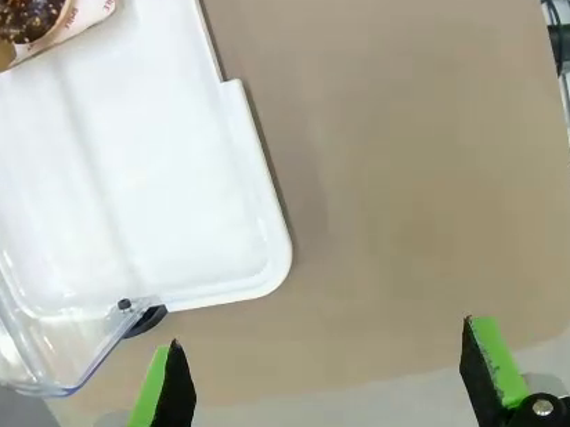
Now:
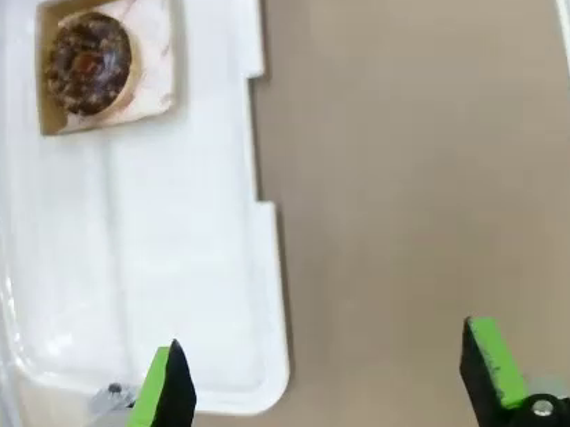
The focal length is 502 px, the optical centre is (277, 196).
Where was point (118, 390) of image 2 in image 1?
[128, 305]
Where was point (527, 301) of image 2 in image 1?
[510, 133]
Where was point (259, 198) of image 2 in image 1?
[224, 79]
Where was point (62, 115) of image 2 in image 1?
[10, 48]
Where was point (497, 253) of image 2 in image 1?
[470, 88]
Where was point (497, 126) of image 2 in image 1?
out of view
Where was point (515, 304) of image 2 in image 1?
[498, 137]
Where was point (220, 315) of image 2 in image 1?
[209, 204]
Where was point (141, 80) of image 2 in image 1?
out of view
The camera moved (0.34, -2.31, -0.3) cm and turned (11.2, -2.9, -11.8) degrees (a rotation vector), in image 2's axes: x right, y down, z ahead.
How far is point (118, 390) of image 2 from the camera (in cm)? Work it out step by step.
Match in image 1: (128, 305)
Lens distortion: too large to triangulate
Estimated depth ≈ 41.3 cm
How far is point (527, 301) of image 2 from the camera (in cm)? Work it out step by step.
Match in image 1: (510, 133)
Lens distortion: too large to triangulate
Estimated depth ≈ 36.6 cm
